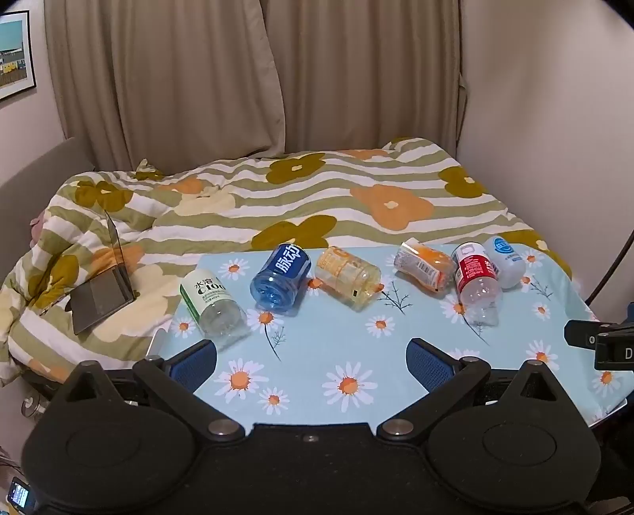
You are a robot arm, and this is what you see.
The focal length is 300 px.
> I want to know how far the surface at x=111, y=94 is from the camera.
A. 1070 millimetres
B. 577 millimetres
A. 1070 millimetres
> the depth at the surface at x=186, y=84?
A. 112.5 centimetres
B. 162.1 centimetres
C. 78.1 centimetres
A. 112.5 centimetres
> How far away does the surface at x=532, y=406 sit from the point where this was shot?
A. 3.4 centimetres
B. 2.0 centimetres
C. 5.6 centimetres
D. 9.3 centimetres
C. 5.6 centimetres
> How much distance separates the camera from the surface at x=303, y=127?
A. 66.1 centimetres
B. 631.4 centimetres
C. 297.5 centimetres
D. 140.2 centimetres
D. 140.2 centimetres
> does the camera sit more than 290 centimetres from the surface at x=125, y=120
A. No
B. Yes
A. No
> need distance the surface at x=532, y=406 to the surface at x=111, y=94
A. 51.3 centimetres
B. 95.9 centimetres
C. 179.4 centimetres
C. 179.4 centimetres
